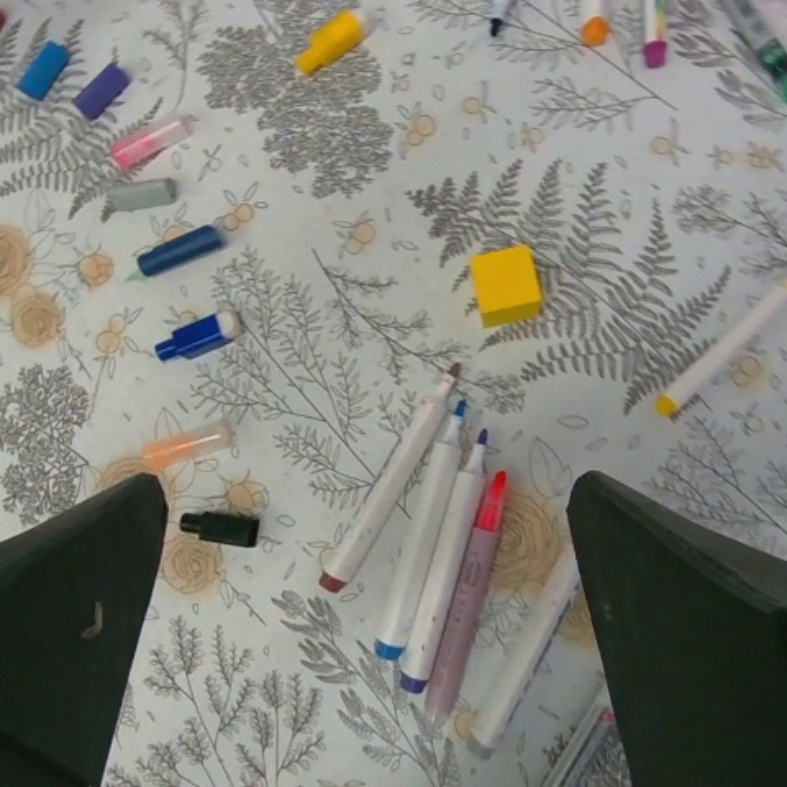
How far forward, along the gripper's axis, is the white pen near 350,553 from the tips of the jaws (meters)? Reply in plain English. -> In the gripper's forward direction, the gap from the tips to the white pen near 350,553 measures 0.062 meters.
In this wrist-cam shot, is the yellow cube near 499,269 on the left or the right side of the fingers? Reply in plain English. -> To bring the tool in line with the yellow cube near 499,269, nudge it right.
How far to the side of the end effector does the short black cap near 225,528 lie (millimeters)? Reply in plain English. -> The side offset from the fingertips to the short black cap near 225,528 works out to 62 millimeters left.
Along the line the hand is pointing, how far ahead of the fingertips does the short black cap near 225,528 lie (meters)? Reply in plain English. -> The short black cap near 225,528 lies ahead of the gripper tips, along the gripper axis, by 0.075 meters.
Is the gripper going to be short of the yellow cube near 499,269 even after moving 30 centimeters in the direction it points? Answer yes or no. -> no
